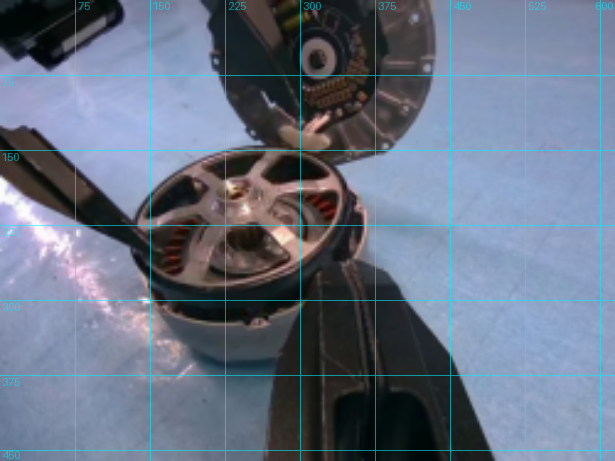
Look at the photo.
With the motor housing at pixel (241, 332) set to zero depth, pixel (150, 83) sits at 28.3cm.
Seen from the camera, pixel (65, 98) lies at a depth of 42.4cm.
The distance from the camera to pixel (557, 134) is 26.7cm.
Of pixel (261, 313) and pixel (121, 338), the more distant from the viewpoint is pixel (121, 338).
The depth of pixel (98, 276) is 21.3cm.
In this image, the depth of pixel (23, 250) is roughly 24.1cm.
